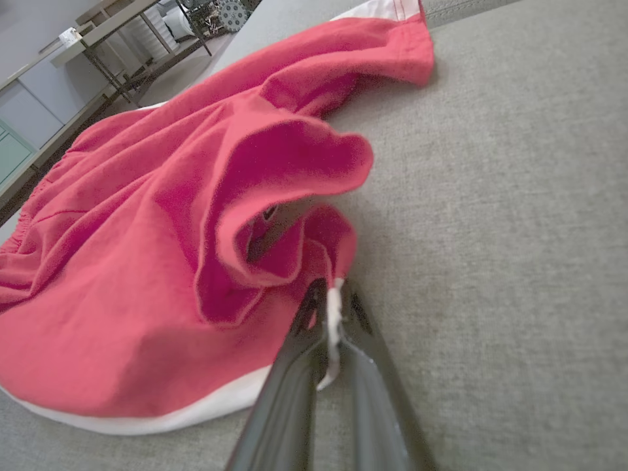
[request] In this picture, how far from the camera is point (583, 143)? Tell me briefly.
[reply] 110 mm, roughly.
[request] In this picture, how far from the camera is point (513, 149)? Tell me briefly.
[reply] 122 mm, roughly.
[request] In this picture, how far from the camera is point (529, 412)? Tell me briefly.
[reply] 68 mm, roughly.
